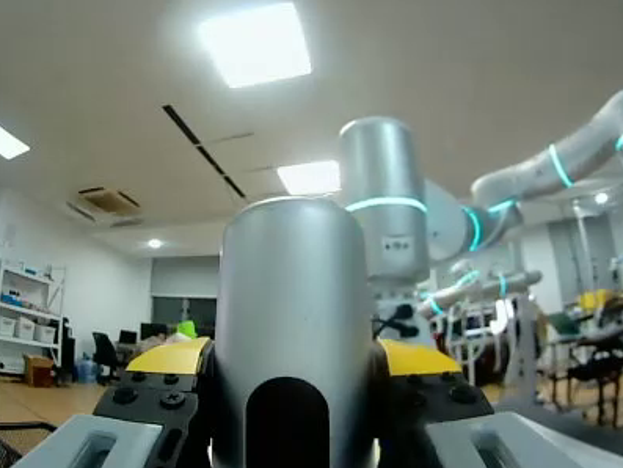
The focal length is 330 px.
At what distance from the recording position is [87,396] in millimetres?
3043

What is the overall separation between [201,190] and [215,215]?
0.742 m

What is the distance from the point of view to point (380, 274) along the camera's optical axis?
31.7 cm

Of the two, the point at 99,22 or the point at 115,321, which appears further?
the point at 115,321

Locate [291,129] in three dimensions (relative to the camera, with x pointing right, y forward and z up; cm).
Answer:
(-17.1, 272.3, 88.3)

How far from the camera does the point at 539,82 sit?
207.1 centimetres

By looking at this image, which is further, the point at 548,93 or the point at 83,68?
the point at 548,93

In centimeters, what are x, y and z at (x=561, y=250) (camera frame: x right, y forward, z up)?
(426.7, 453.0, -40.3)

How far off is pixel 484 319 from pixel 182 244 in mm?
4924

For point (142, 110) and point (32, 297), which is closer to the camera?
point (142, 110)

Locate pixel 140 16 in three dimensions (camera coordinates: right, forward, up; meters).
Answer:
(-1.020, 1.471, 1.271)

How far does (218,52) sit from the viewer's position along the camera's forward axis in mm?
1769

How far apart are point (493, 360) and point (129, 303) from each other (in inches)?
233.57

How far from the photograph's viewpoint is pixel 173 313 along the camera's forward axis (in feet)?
18.458

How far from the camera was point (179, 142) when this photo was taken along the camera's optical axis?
274.9 centimetres

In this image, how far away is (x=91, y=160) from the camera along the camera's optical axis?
2.861 metres

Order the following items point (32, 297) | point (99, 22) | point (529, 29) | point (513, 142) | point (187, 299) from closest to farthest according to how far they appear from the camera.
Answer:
1. point (99, 22)
2. point (529, 29)
3. point (513, 142)
4. point (32, 297)
5. point (187, 299)

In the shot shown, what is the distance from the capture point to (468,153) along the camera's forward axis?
10.144 feet

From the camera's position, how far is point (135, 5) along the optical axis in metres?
1.386

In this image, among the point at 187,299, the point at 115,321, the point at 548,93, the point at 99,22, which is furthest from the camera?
the point at 187,299

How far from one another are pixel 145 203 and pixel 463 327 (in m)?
4.433

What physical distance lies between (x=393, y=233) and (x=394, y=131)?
125 millimetres

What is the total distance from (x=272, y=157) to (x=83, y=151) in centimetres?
194.4
